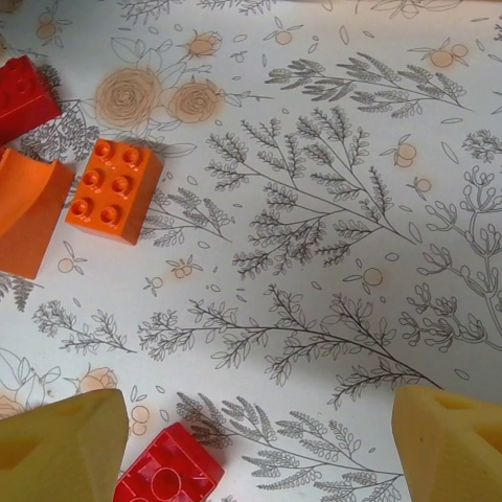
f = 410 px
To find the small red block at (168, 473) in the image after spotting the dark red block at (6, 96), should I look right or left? right
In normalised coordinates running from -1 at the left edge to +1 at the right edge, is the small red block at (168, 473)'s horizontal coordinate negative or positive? negative
